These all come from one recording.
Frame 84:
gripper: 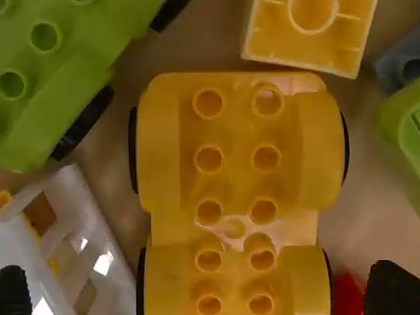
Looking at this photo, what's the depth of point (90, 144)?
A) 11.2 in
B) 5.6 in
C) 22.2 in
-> B)
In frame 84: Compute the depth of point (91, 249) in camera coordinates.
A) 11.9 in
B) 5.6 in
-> B)
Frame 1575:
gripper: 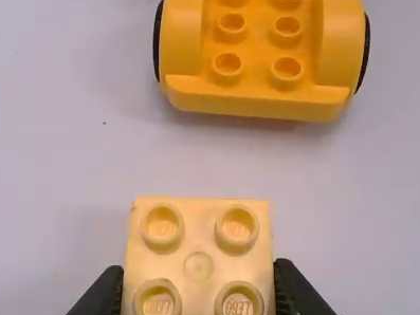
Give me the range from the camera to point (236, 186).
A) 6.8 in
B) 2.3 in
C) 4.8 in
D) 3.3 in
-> C)
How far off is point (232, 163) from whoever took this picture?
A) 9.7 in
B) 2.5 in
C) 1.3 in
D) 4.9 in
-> D)
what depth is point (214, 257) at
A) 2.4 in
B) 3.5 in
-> B)
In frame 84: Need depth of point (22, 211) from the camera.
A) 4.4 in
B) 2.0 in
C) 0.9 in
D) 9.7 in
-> A)
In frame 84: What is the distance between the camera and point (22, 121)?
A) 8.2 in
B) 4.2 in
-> B)
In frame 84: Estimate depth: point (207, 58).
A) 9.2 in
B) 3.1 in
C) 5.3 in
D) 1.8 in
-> C)
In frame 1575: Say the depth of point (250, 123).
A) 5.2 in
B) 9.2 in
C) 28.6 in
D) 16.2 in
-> A)
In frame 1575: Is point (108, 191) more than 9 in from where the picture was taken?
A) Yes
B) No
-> B)
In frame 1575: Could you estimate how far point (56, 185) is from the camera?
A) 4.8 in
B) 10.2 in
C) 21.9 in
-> A)
